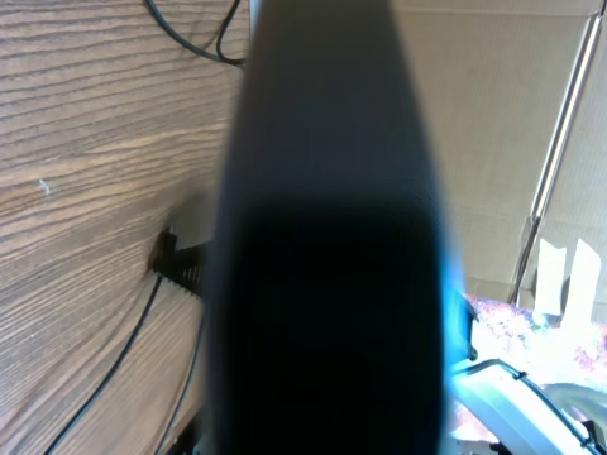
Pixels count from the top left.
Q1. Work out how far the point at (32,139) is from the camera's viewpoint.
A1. The camera is 10.2 in from the point at (32,139).

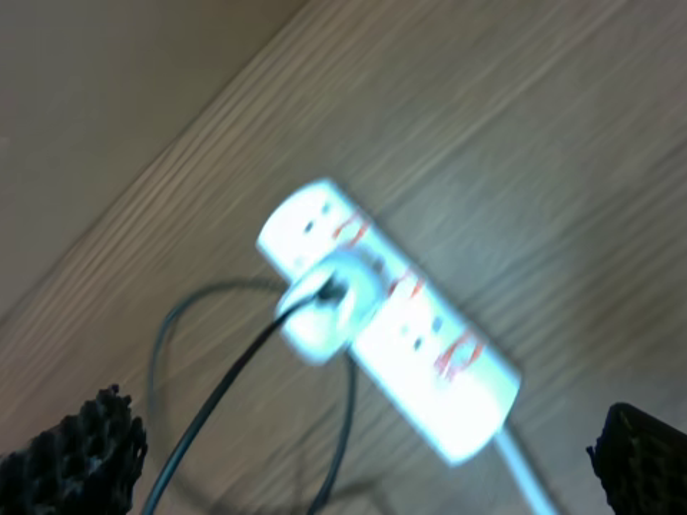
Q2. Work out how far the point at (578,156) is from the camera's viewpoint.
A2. The camera is 11.1 in from the point at (578,156).

